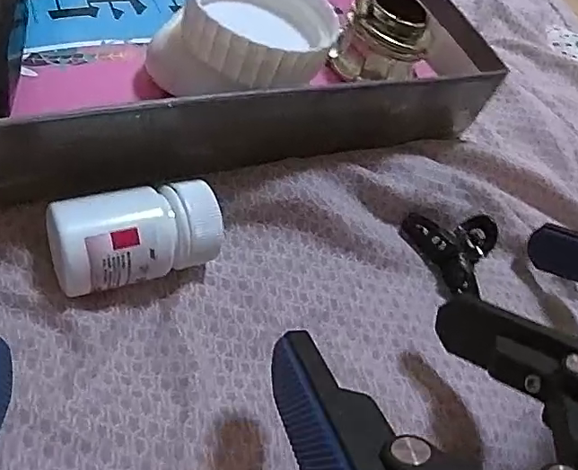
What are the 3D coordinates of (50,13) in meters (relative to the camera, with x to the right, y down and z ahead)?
(-0.088, -0.085, 0.184)

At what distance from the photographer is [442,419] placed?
0.16 m

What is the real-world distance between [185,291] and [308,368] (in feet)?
0.20

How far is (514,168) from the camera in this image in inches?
9.21

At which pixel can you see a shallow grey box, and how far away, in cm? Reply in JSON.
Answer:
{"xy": [61, 161], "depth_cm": 13.9}

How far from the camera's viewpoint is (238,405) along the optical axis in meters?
0.14

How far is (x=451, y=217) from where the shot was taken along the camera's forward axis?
209 mm

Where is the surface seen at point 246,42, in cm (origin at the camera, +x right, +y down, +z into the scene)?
(-1.1, -5.4, 15.0)

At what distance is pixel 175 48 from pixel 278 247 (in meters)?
0.07

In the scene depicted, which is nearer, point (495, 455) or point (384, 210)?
point (495, 455)

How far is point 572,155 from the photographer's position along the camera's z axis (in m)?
0.27

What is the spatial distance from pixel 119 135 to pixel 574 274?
0.18m

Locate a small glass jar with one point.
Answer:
(384, 30)

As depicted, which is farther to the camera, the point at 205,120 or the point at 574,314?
the point at 574,314

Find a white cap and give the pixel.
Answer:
[241, 30]

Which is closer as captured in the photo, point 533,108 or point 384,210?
point 384,210

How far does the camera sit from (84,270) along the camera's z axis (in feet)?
0.44

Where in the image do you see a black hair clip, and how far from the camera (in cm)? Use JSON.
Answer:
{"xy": [452, 246], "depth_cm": 19.9}

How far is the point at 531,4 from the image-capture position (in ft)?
1.22

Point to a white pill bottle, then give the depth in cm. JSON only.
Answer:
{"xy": [135, 236], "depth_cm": 14.0}

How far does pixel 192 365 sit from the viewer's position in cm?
14.7
